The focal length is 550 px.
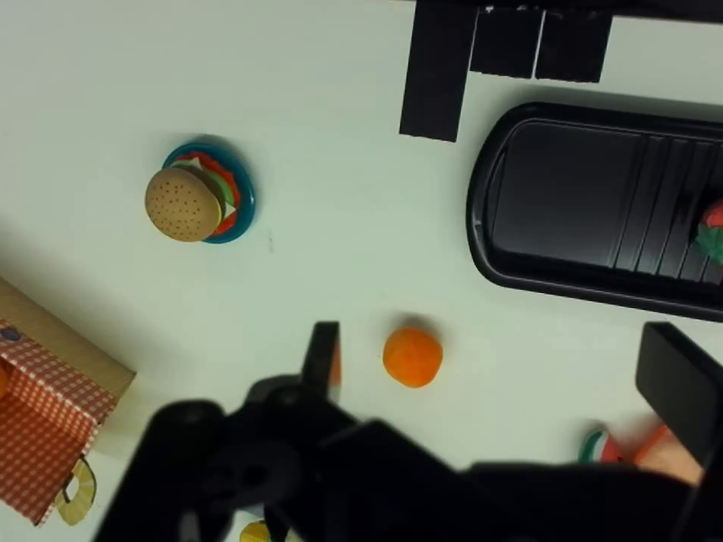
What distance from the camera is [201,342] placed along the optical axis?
0.603 metres

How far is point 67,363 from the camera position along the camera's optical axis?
0.587 m

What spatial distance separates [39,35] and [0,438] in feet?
1.457

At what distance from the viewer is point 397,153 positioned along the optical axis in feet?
1.601

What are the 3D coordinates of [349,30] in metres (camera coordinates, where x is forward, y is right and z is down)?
(0.464, -0.010, -0.201)

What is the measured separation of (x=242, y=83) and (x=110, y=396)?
0.347 m

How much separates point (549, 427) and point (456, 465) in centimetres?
10.7

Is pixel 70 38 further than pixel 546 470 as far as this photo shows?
Yes

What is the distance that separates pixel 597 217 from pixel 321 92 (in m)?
0.260

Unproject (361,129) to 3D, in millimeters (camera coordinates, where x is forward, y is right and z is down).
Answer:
(488, 0, -125)

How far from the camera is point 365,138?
0.490m

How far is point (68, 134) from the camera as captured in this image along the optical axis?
1.827ft

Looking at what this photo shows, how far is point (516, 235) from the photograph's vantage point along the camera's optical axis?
48.4cm

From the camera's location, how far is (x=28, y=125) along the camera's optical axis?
564 millimetres

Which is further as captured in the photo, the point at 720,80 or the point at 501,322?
the point at 501,322

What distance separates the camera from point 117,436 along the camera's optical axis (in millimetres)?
673

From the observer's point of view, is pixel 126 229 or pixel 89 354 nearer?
pixel 126 229
